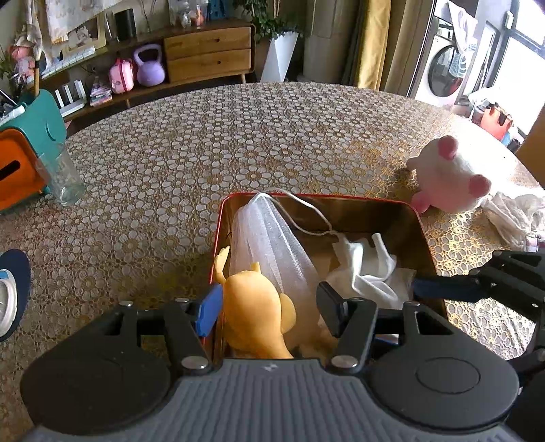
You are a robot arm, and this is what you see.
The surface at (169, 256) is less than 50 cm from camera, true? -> yes
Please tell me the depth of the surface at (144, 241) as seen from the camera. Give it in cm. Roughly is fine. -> I'd say 26 cm.
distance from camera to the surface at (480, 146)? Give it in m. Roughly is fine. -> 0.45 m.
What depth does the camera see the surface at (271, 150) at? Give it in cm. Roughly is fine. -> The camera is 36 cm from the surface at (271, 150).
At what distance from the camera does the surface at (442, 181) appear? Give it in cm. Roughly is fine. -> Depth: 26 cm.
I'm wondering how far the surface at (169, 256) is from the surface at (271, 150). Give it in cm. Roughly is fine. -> Straight line: 21 cm.
